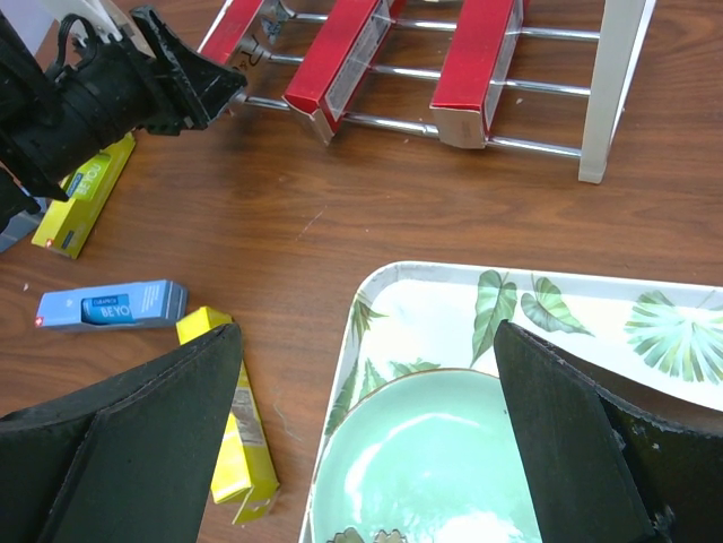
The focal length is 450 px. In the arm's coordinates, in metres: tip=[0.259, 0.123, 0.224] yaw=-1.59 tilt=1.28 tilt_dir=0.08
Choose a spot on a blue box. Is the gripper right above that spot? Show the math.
Blue box: at (149, 304)
Going straight down, the gripper lands at: (452, 401)
Offset right in the image ≈ -0.273 m
Offset up in the image ≈ 0.095 m
Image right, in the arm's axes = (cos(yaw), sin(yaw)) = (cos(-1.59), sin(-1.59)) = (-0.019, -1.000)
Image up, in the arm's axes = (-sin(yaw), cos(yaw)) = (1.000, -0.019)
Move = offset right * image right + offset up * image up = -0.273 * (-0.019, -1.000) + 0.095 * (1.000, -0.019) = (0.100, 0.271) m
New position = tip + move = (0.259, 0.123) + (0.100, 0.271) = (0.359, 0.394) m
Distance to move = sqrt(0.100^2 + 0.271^2) = 0.289 m
Lined up (within 0.02 m)? 0.289 >= 0.02, so no
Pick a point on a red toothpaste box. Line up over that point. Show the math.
Red toothpaste box: at (342, 51)
Going straight down, the gripper lands at: (452, 401)
Offset right in the image ≈ -0.064 m
Offset up in the image ≈ 0.288 m
Image right, in the arm's axes = (cos(yaw), sin(yaw)) = (cos(-1.59), sin(-1.59)) = (-0.019, -1.000)
Image up, in the arm's axes = (-sin(yaw), cos(yaw)) = (1.000, -0.019)
Move = offset right * image right + offset up * image up = -0.064 * (-0.019, -1.000) + 0.288 * (1.000, -0.019) = (0.289, 0.059) m
New position = tip + move = (0.259, 0.123) + (0.289, 0.059) = (0.548, 0.182) m
Distance to move = sqrt(0.289^2 + 0.059^2) = 0.295 m
Already lined up (within 0.02 m)? 0.295 >= 0.02, so no
